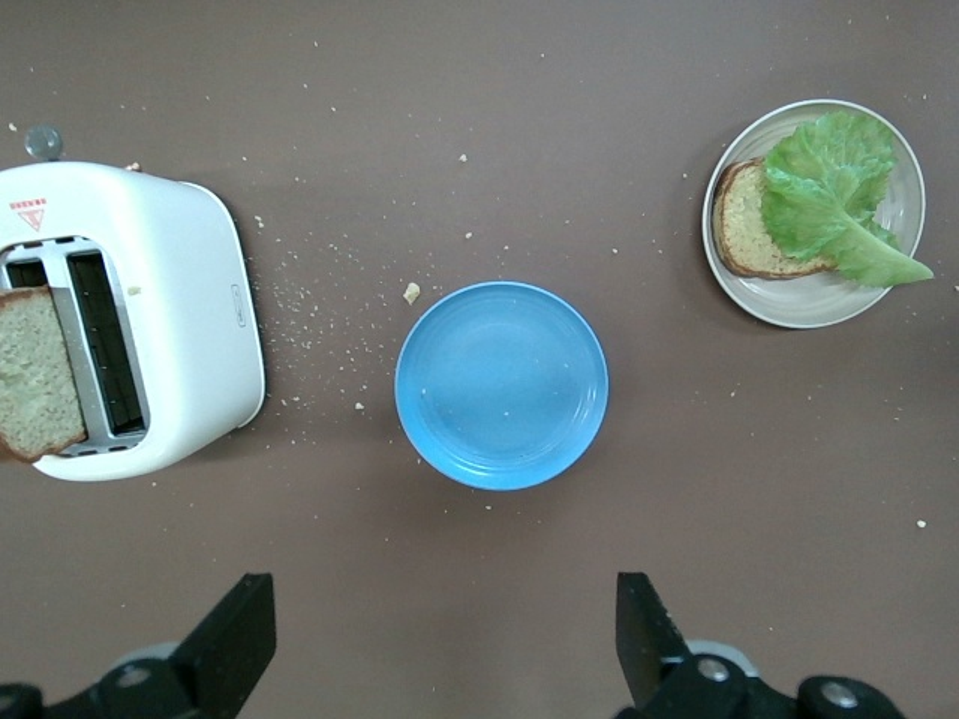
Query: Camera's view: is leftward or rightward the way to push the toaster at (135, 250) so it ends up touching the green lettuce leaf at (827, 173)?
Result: Rightward
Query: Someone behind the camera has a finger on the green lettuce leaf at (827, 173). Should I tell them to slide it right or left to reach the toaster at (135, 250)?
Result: Left
